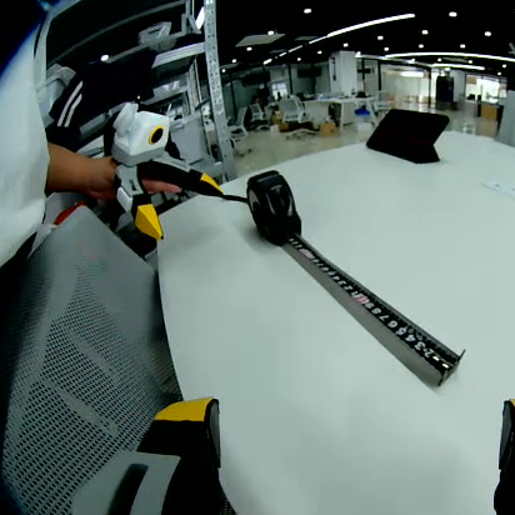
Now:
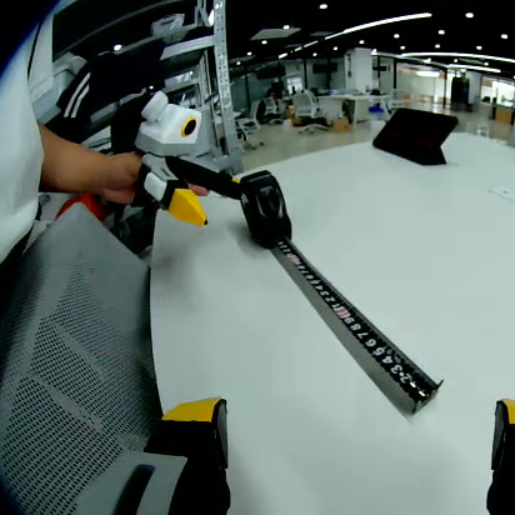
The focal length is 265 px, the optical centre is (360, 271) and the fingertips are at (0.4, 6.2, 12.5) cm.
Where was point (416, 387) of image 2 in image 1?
[440, 360]
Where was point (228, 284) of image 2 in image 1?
[242, 280]
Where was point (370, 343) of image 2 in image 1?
[392, 324]
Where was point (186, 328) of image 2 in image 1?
[204, 324]
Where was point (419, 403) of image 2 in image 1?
[445, 373]
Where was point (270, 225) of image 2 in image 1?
[280, 223]
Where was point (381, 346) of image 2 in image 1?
[403, 327]
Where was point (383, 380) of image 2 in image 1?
[406, 358]
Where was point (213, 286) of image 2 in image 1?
[227, 283]
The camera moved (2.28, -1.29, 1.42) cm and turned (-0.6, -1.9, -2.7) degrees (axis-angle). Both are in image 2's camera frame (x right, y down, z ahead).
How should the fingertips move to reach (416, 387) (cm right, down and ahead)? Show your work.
In image 1: (440, 360)
Lens distortion: noticeable, but triangulation still works here
With the camera's turn undone = (440, 360) rotated by (0.6, 1.9, 2.7) degrees = (445, 362)
Shift in x = 445 - 416 = 29 px
Pixels from centre = 445 - 360 = 85 px
Depth = (focal length * move right - pixels from centre * move ahead) / shift = (265 * 2.28 - 85 * 1.42) / 29 = (604.2 - 120.7) / 29 = 483.5 / 29 = 16.7 cm
Right of the camera: about 3.8 cm
Down from the camera: about 8.0 cm
From the fingertips = (right, down, depth) - fingertips = (3.8, 8.0, 16.7) - (0.4, 6.2, 12.5) = (3.4, 1.8, 4.2) cm
Between the fingers? no
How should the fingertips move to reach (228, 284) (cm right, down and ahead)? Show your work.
In image 1: (242, 280)
Lens distortion: too large to triangulate
Estimated depth: about 26.7 cm
Right of the camera: about -14.6 cm
Down from the camera: about 1.4 cm
From the fingertips = (right, down, depth) - fingertips = (-14.6, 1.4, 26.7) - (0.4, 6.2, 12.5) = (-15.0, -4.8, 14.2) cm
Between the fingers? no
